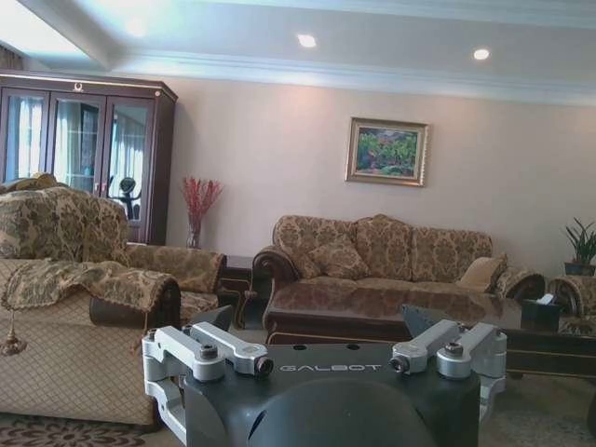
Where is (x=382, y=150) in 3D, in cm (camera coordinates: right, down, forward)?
(83.4, -78.9, 369.2)

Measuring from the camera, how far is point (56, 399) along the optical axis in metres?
1.448

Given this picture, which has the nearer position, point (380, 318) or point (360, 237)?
point (380, 318)

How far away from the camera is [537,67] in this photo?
11.106ft

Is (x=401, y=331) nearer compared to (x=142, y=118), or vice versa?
(x=401, y=331)

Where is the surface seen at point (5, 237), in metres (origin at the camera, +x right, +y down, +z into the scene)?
(-1.166, 0.036, 1.438)

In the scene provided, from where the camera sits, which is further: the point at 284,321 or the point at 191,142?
the point at 191,142

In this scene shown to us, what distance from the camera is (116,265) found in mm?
1414

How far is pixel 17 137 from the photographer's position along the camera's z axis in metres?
3.372

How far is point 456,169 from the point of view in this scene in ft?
12.140

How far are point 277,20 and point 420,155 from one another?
6.039 ft

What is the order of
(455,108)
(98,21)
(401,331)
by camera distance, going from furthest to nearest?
1. (455,108)
2. (98,21)
3. (401,331)

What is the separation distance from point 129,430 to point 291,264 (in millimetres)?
1606

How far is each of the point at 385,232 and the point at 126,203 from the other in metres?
2.407

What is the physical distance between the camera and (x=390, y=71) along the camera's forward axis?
366.0cm

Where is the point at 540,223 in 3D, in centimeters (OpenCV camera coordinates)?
(245.1, -4.8, 369.7)

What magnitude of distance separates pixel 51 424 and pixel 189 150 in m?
2.745

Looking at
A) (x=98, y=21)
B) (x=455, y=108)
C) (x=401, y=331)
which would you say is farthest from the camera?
(x=455, y=108)

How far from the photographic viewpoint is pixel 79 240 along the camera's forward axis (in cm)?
181.0

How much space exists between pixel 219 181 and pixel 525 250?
319.4 cm

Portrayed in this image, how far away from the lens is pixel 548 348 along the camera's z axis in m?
1.647

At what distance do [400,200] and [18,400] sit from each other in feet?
10.726

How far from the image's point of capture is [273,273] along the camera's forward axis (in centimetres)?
281.6
